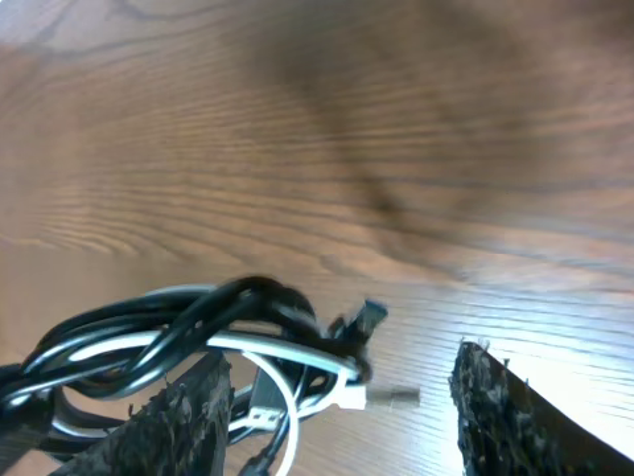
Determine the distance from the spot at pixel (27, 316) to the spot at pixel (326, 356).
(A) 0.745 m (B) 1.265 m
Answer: A
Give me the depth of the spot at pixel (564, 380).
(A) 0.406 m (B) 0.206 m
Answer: B
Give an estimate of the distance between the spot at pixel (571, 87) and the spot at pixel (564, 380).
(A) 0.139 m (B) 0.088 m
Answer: A
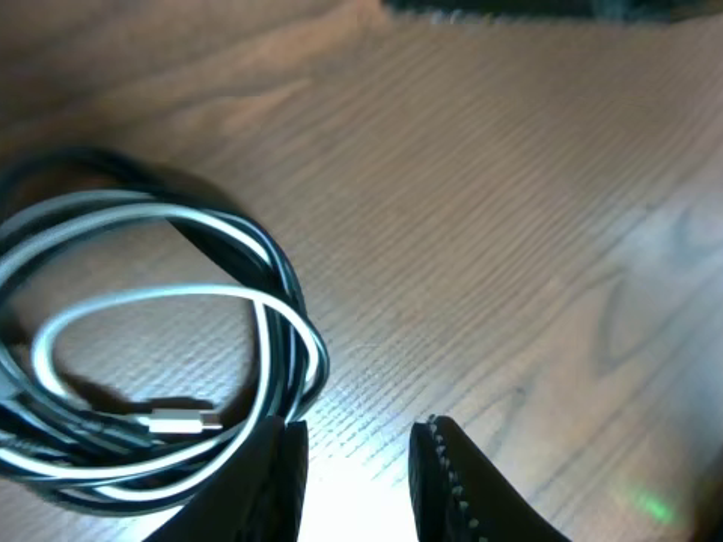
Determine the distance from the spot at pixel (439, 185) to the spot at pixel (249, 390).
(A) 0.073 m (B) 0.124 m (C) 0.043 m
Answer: B
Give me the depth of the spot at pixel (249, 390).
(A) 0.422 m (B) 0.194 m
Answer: B
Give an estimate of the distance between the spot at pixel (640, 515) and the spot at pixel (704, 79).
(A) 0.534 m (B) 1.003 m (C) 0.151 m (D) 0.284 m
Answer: D
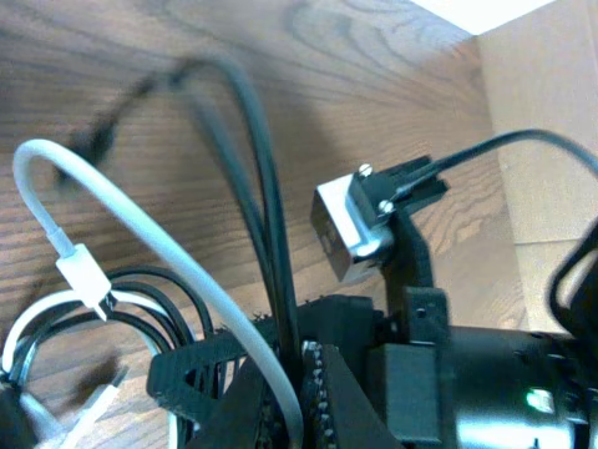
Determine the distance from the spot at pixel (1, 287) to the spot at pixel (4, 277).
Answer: 0.005 m
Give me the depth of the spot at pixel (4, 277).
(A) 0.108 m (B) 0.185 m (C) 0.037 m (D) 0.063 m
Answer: B
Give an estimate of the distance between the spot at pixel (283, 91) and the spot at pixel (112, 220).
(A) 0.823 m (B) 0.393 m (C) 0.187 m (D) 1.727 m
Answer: C
